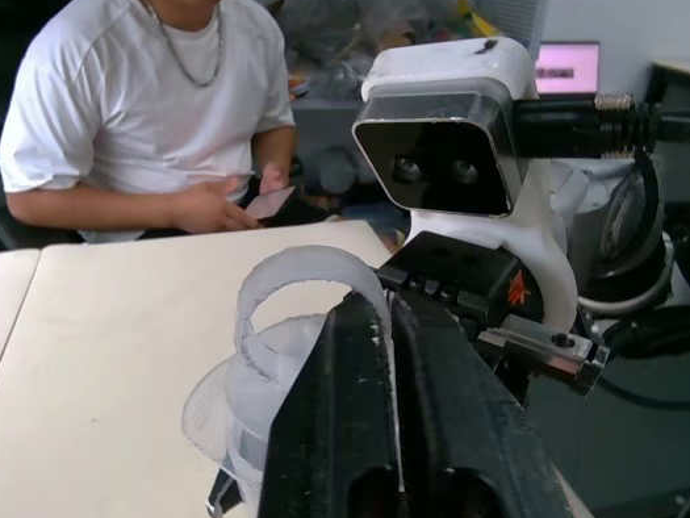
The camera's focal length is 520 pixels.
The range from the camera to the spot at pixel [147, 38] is 77.9 centimetres.
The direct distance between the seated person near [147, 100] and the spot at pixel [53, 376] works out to 54.9 centimetres.
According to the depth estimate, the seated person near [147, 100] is 80.7 centimetres from the camera.
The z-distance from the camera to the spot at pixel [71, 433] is 34.0 centimetres.
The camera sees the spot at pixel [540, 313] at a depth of 16.6 centimetres.
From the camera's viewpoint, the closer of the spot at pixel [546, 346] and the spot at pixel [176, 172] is the spot at pixel [546, 346].
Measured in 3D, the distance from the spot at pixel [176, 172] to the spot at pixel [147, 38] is 21.7 centimetres.
